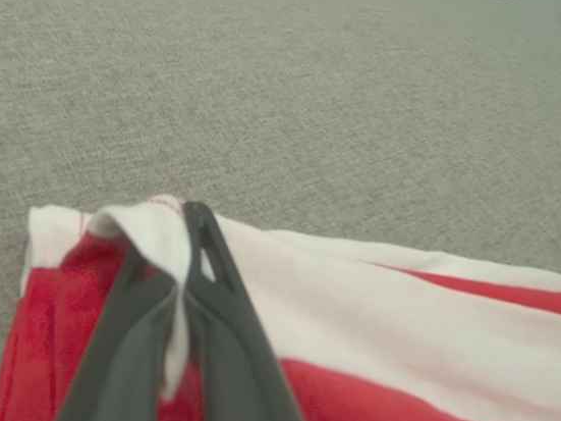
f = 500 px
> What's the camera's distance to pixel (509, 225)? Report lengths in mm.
218 millimetres
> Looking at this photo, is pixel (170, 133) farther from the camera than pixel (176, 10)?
No
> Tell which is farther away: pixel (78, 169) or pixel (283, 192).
Pixel (283, 192)
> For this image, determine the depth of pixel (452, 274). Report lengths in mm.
164 millimetres
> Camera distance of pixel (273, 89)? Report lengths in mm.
209 millimetres
